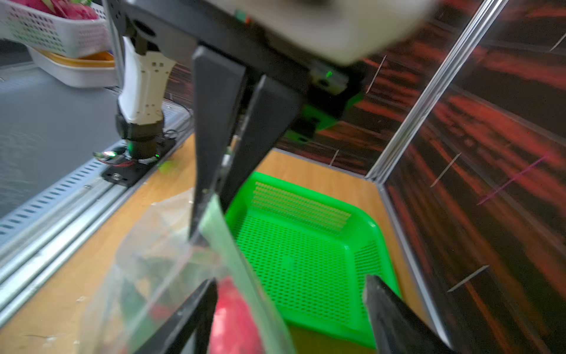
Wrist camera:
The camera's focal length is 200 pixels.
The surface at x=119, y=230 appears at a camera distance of 0.388 meters.
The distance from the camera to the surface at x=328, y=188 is 0.704 meters.
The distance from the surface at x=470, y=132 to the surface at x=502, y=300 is 0.347 meters.
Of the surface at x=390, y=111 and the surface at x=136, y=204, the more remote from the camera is the surface at x=390, y=111.
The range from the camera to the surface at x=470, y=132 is 0.492 meters.
